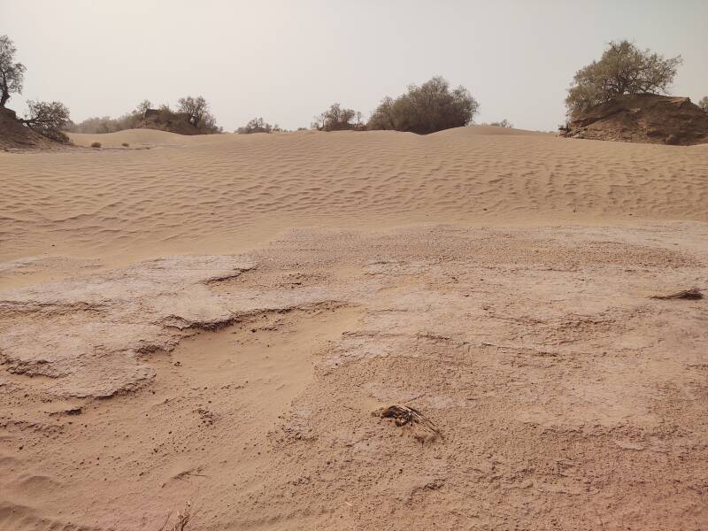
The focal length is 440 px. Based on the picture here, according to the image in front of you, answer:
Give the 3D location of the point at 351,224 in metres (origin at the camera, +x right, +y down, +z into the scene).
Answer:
(-0.03, -0.58, 6.29)

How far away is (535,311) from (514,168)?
6260mm

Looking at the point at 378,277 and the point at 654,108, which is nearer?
the point at 378,277

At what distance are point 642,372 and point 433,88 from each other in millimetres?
24361

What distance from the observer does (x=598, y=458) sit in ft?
5.85

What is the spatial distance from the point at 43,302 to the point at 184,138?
61.8 feet

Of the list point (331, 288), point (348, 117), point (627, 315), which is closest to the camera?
point (627, 315)

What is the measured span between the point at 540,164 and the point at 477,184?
6.22 ft

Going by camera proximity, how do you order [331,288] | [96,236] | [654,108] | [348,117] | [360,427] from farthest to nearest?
[348,117]
[654,108]
[96,236]
[331,288]
[360,427]

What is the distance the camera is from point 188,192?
7.39 metres

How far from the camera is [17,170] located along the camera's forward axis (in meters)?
7.73

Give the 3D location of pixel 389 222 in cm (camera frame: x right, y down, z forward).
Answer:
(52, -62, 637)

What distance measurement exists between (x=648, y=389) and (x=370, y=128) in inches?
913

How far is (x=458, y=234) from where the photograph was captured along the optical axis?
17.9 feet

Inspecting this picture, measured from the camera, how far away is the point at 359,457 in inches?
73.4

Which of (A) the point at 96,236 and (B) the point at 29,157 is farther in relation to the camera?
(B) the point at 29,157

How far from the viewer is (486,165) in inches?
346

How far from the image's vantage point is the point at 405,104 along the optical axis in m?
23.6

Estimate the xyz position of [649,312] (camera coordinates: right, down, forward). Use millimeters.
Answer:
(1966, 315, 2949)

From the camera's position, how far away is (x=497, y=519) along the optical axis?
1547 mm

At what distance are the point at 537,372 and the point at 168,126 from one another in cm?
2823

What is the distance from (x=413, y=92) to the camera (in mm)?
24078

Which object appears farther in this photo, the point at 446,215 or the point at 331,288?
the point at 446,215
